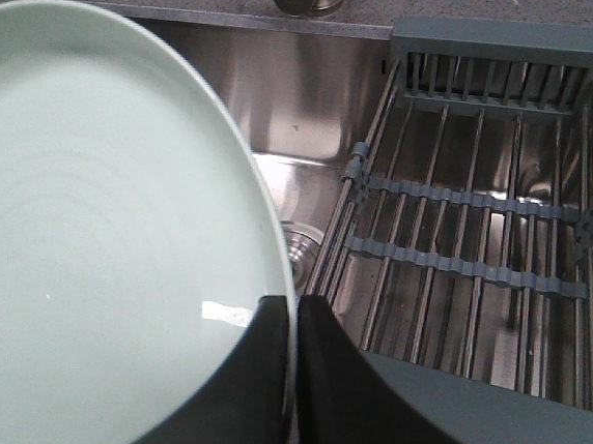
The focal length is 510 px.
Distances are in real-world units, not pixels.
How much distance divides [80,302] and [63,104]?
6.7 centimetres

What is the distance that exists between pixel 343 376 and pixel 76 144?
0.130 meters

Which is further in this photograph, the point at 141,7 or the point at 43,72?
the point at 141,7

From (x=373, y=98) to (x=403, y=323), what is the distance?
0.795 feet

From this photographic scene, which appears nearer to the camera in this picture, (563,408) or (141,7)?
(563,408)

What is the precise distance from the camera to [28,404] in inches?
6.50

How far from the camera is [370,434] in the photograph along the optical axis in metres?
0.067

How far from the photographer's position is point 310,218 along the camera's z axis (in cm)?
58.2

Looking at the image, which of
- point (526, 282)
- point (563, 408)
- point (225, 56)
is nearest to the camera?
point (563, 408)

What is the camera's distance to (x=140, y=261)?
161 millimetres

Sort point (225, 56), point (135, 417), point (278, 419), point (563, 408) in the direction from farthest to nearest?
point (225, 56) > point (563, 408) > point (135, 417) > point (278, 419)

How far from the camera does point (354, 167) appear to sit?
39.4cm

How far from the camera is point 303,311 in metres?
0.106

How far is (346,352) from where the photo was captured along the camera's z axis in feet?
0.296

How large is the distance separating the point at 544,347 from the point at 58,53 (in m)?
0.366

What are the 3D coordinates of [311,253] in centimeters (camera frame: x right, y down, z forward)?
(1.6, 3.4, 55.1)

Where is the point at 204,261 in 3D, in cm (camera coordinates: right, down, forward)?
(-2.8, 1.2, 15.5)

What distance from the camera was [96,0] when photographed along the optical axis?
639 mm

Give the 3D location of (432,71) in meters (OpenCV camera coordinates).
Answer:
(0.128, -0.141, 0.480)

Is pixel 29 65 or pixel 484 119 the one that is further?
pixel 484 119

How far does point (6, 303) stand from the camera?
6.77 inches

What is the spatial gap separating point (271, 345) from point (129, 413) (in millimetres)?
85
